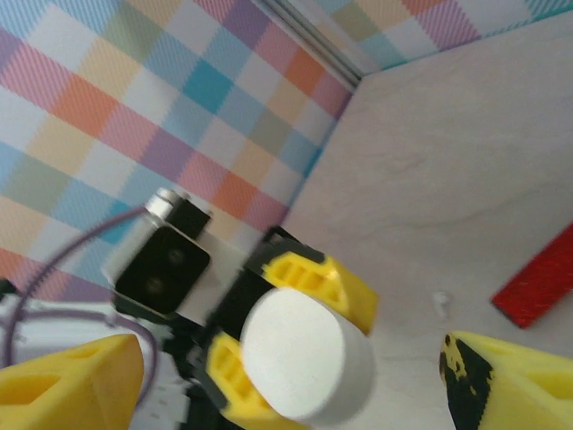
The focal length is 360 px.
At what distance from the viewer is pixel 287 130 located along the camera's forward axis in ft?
2.87

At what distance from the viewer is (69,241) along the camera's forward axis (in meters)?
0.70

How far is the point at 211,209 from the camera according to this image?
2.677 ft

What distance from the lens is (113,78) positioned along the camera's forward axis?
69.7 centimetres

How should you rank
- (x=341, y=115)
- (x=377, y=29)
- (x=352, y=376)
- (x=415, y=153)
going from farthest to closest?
(x=341, y=115)
(x=377, y=29)
(x=415, y=153)
(x=352, y=376)

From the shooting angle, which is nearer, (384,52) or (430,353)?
(430,353)

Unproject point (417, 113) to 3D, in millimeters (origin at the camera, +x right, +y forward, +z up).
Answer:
(235, 644, 183)

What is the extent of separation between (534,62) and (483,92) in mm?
69

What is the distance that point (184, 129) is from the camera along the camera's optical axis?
0.77 meters

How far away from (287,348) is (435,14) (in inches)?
27.38

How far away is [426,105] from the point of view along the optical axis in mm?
632

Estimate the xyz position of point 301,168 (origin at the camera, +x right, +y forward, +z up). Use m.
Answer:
(0.038, 0.907, 0.117)

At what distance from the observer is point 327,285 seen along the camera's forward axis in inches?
6.16

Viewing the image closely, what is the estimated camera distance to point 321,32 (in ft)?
2.77

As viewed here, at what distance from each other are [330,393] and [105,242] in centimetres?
72.6

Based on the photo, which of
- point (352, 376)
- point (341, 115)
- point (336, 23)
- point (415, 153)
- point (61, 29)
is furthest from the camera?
point (341, 115)

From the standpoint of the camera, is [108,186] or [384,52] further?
[384,52]

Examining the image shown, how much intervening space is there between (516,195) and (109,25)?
2.459 feet

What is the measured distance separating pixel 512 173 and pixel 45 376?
49.8cm

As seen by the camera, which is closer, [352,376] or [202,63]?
[352,376]

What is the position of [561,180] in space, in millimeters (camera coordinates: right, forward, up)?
(299, 386, 38)

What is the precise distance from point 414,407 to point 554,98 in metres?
0.41

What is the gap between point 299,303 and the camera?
0.453 ft
